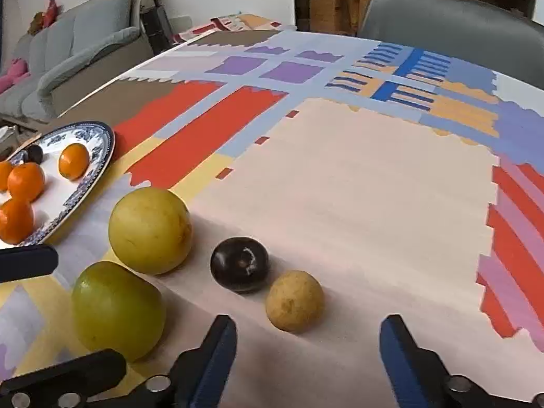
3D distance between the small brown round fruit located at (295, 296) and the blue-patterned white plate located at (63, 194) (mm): 231
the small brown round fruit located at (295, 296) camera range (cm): 13.5
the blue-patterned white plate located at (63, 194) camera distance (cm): 21.9
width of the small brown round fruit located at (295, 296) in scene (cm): 2.6
